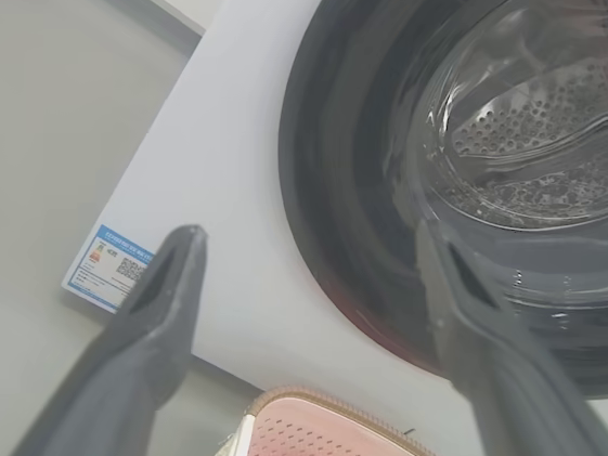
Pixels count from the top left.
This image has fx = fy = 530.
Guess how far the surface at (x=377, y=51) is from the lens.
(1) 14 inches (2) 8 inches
(1)
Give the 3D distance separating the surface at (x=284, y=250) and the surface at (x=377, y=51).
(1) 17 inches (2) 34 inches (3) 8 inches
(3)
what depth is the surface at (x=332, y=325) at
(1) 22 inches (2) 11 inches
(1)
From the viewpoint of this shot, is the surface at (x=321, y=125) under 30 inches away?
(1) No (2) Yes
(2)
